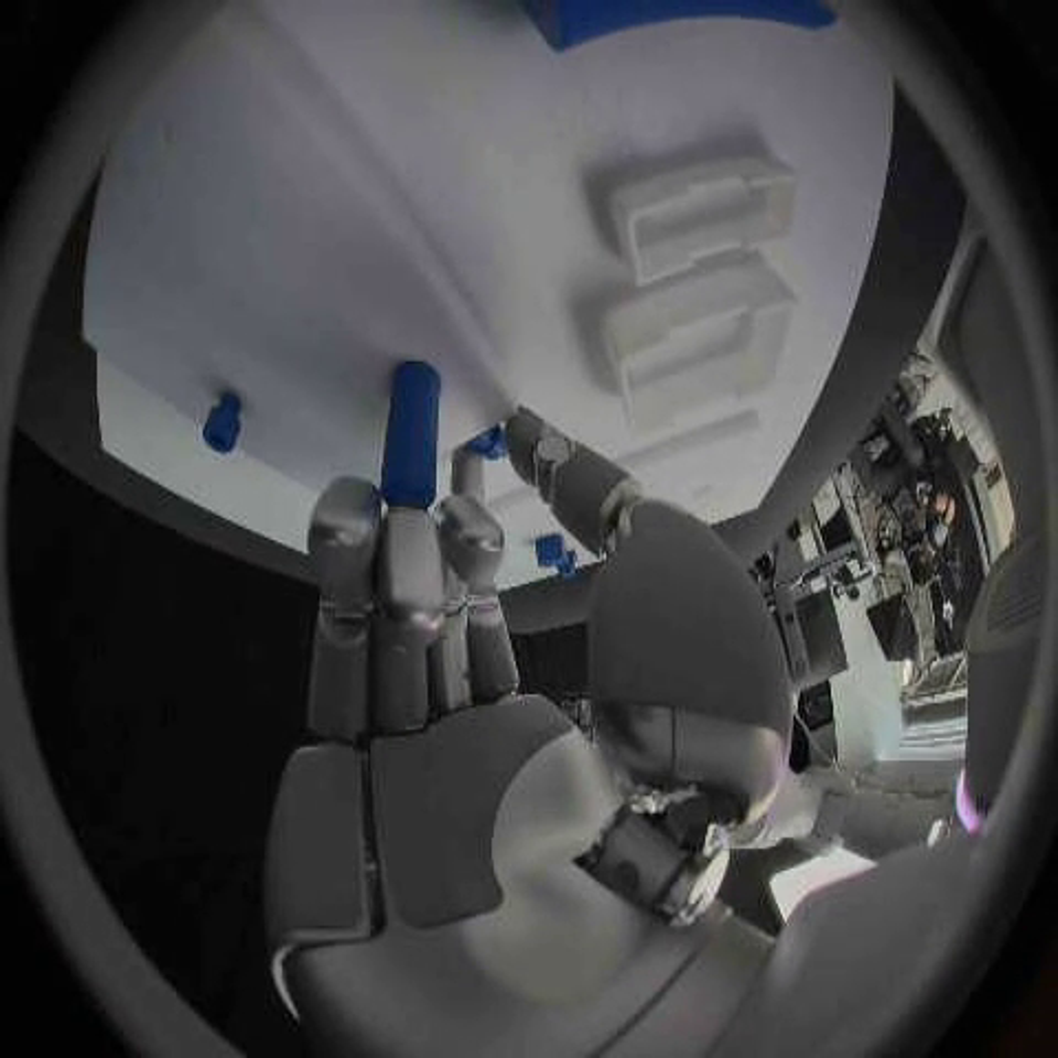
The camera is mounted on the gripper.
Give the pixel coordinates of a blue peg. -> <411, 430>
